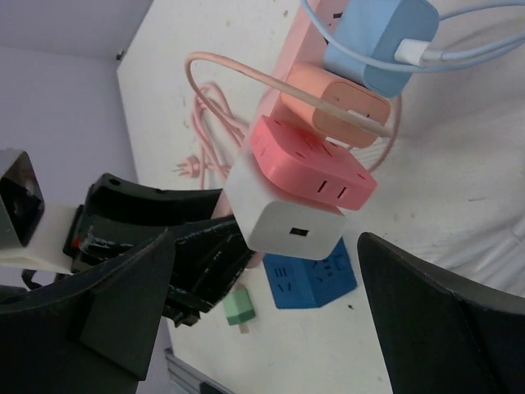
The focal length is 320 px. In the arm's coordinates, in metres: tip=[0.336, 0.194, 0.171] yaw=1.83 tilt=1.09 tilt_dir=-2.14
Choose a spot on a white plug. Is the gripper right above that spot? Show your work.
White plug: pixel (281, 223)
Where the gripper would land: (307, 231)
Gap right in the image: about -0.005 m
Gap up in the image: about 0.005 m
Image right, in the arm's axes = (cos(yaw), sin(yaw)) = (cos(1.83), sin(1.83)) = (-0.256, 0.967)
Image up, in the arm's axes = (-sin(yaw), cos(yaw)) = (-0.967, -0.256)
Move = gap right * image right + gap up * image up = -0.005 * (-0.256, 0.967) + 0.005 * (-0.967, -0.256) = (-0.004, -0.006) m
New position = tip + move = (0.336, 0.194) + (-0.004, -0.006) = (0.332, 0.188) m
Length of the move = sqrt((-0.004)^2 + (-0.006)^2) = 0.007 m
Lined up (within 0.02 m)? 0.007 < 0.02, so yes
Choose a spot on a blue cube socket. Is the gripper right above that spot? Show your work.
Blue cube socket: pixel (303, 283)
Where the gripper would land: (307, 231)
Gap right in the image: about -0.077 m
Gap up in the image: about -0.075 m
Image right, in the arm's axes = (cos(yaw), sin(yaw)) = (cos(1.83), sin(1.83)) = (-0.256, 0.967)
Image up, in the arm's axes = (-sin(yaw), cos(yaw)) = (-0.967, -0.256)
Move = gap right * image right + gap up * image up = -0.077 * (-0.256, 0.967) + (-0.075) * (-0.967, -0.256) = (0.092, -0.055) m
New position = tip + move = (0.336, 0.194) + (0.092, -0.055) = (0.428, 0.139) m
Length of the move = sqrt(0.092^2 + (-0.055)^2) = 0.107 m
Lined up (within 0.02 m)? 0.107 >= 0.02, so no
